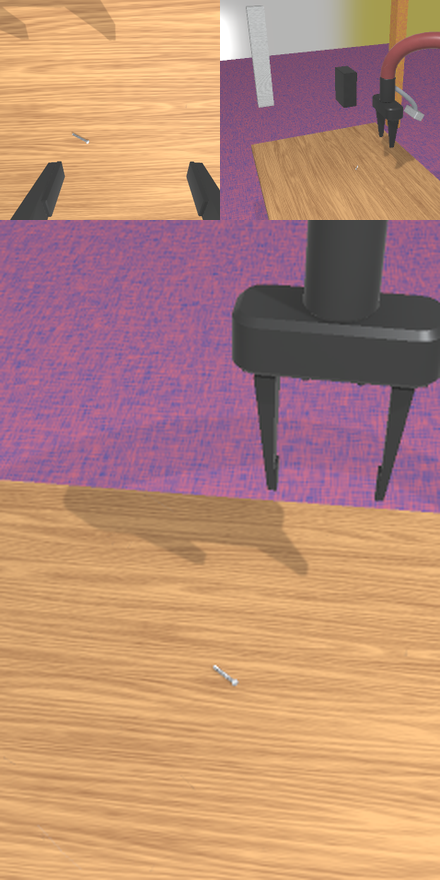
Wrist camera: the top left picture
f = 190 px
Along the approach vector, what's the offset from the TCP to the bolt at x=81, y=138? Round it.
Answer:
The bolt at x=81, y=138 is 4 in ahead.
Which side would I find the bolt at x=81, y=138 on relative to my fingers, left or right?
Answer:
left
